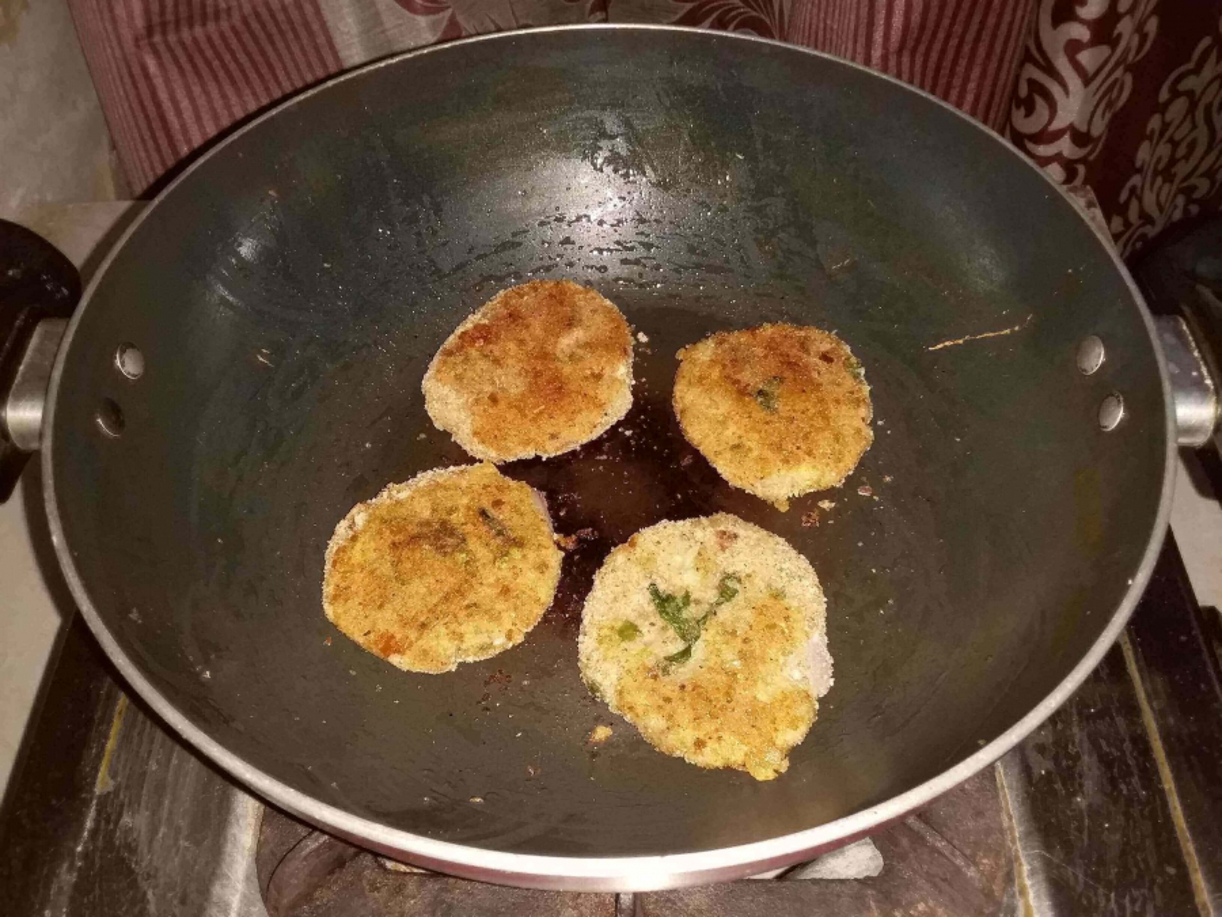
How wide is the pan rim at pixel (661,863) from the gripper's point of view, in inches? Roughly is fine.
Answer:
10 in
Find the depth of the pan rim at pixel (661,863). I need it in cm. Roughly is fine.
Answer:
28 cm
